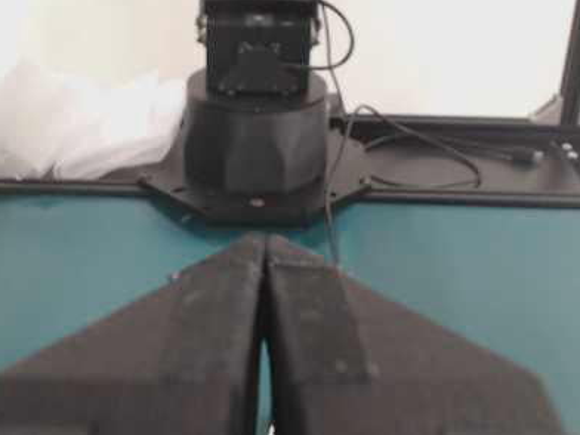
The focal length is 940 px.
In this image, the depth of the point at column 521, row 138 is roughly 96.1 cm.
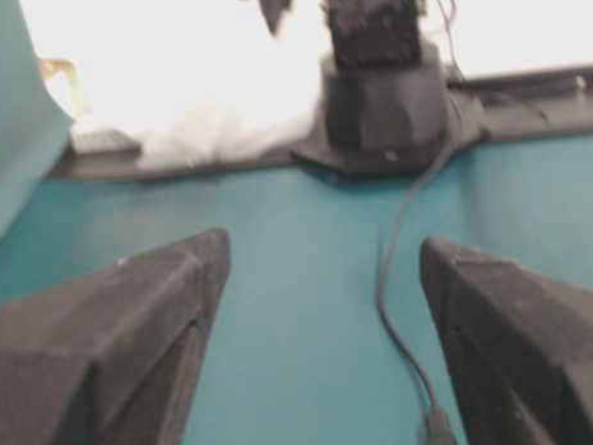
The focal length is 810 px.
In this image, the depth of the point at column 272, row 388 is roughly 55.2 cm.
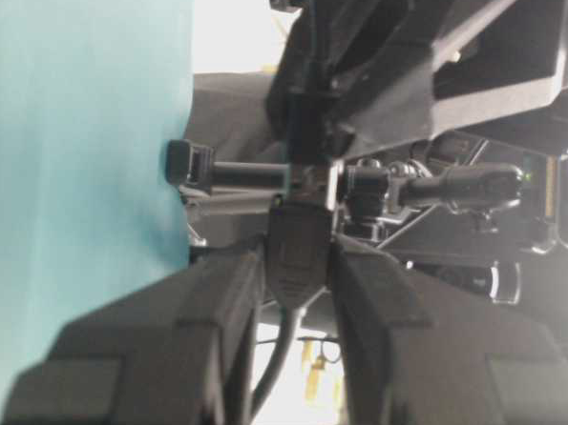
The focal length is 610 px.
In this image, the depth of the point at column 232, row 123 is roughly 100.8 cm.
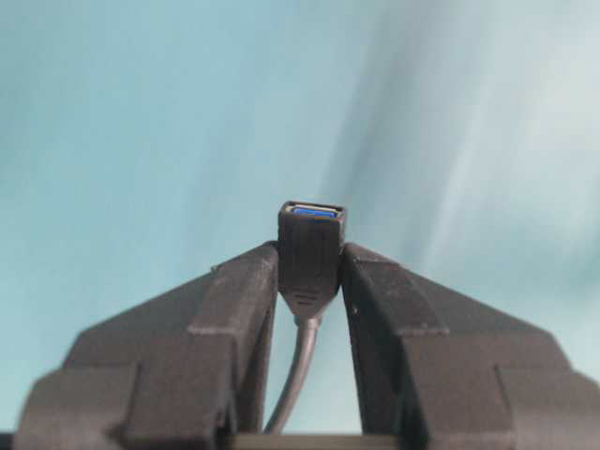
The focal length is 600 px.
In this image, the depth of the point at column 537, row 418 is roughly 6.5 cm.
